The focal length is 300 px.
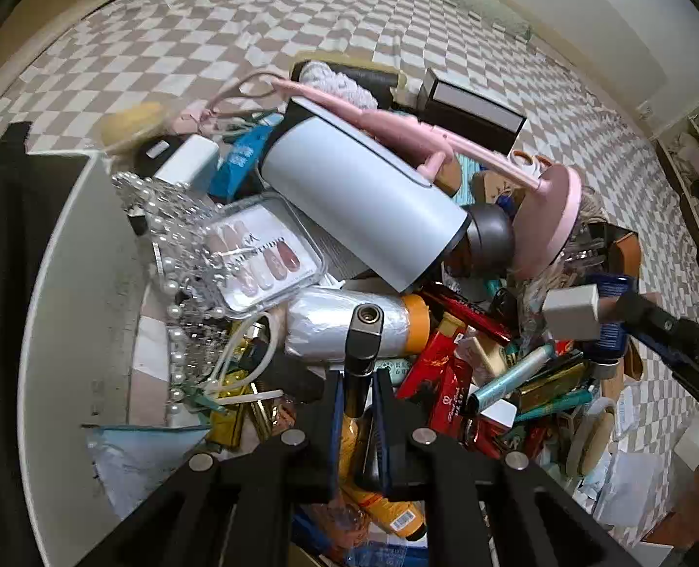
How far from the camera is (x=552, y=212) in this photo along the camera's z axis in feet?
0.512

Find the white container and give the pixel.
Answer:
[75, 280]

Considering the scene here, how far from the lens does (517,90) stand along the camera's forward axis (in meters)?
0.407

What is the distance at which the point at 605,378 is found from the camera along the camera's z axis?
180 millimetres

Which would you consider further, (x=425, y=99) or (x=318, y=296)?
(x=425, y=99)

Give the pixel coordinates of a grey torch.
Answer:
(364,342)

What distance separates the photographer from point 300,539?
0.133 meters

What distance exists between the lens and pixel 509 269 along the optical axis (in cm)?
19.9

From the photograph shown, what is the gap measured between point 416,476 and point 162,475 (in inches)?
5.01

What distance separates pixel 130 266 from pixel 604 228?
0.389 meters

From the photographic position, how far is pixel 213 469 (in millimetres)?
61

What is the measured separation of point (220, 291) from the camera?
150 millimetres

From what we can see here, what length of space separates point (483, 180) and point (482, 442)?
0.209m

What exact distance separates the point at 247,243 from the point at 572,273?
0.824 feet

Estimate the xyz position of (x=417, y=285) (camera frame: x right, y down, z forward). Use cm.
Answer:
(3.8, 0.1, 16.8)

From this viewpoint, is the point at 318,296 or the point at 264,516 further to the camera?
the point at 318,296

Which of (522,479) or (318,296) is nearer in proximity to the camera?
(522,479)

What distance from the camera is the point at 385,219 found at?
0.154 metres

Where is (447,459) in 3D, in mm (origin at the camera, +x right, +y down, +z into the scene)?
(25, 45, 64)
